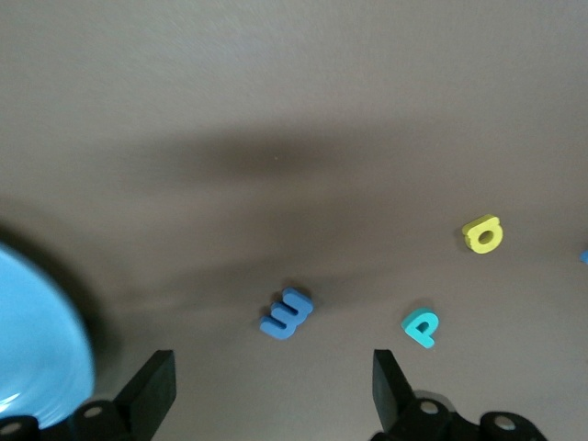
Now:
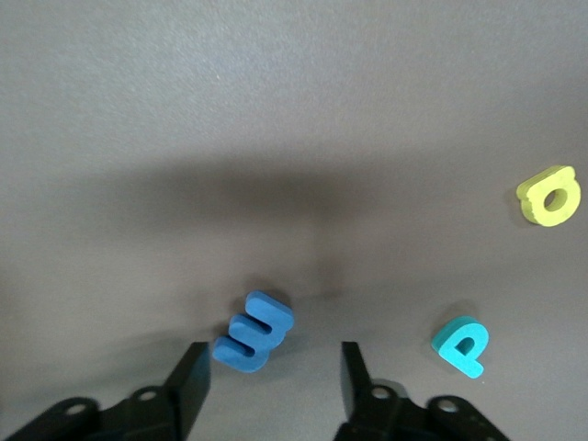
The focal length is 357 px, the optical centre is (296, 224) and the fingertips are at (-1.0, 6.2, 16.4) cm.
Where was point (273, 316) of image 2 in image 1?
[300, 304]
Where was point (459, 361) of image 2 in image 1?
[418, 336]
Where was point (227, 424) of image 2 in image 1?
[264, 372]
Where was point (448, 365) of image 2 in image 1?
[411, 338]
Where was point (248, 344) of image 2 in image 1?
[282, 321]
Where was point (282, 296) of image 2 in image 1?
[306, 291]
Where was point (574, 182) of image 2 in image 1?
[499, 227]
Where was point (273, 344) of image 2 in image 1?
[298, 321]
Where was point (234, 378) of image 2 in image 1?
[272, 342]
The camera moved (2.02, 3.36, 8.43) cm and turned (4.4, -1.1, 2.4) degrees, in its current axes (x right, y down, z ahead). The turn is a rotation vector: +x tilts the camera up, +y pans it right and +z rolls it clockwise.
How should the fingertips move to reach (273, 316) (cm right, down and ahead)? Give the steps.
In image 1: (300, 304)
Lens distortion: small
Corrected for the turn = (300, 304) rotated by (-4.4, 1.1, -2.4) degrees = (311, 333)
Disparity in x = 311 − 273 = 38 px
Pixels from centre = 311 − 296 = 15 px
Depth = (focal length × move right − pixels from centre × move ahead) ÷ disparity = (357 × 2.02 − 15 × 8.43) ÷ 38 = (721.14 − 126.45) ÷ 38 = 594.69 ÷ 38 = 15.6 cm
Right of the camera = (x − centre x) × depth ÷ focal length = (273 − 296) × 15.6 ÷ 357 = -1.0 cm
Down from the camera = (y − centre y) × depth ÷ focal length = (316 − 224) × 15.6 ÷ 357 = 4.0 cm
Offset = (right, down, depth) − fingertips = (-1.0, 4.0, 15.6) − (-1.0, 6.2, 16.4) = (0.0, -2.2, -0.8) cm
If I closed now, would that point be between the fingertips? no
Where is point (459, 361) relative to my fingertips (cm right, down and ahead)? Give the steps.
In image 1: (418, 336)
Lens distortion: small
Corrected for the turn = (418, 336) rotated by (-4.4, 1.1, -2.4) degrees = (435, 362)
Disparity in x = 435 − 459 = -24 px
Pixels from centre = 435 − 296 = 139 px
Depth = (focal length × move right − pixels from centre × move ahead) ÷ disparity = (357 × 2.02 − 139 × 8.43) ÷ (-24) = (721.14 − 1171.77) ÷ (-24) = -450.63 ÷ (-24) = 18.8 cm
Right of the camera = (x − centre x) × depth ÷ focal length = (459 − 296) × 18.8 ÷ 357 = 8.6 cm
Down from the camera = (y − centre y) × depth ÷ focal length = (361 − 224) × 18.8 ÷ 357 = 7.2 cm
Offset = (right, down, depth) − fingertips = (8.6, 7.2, 18.8) − (-1.0, 6.2, 16.4) = (9.6, 1.0, 2.4) cm
If I closed now, would that point be between the fingertips? no
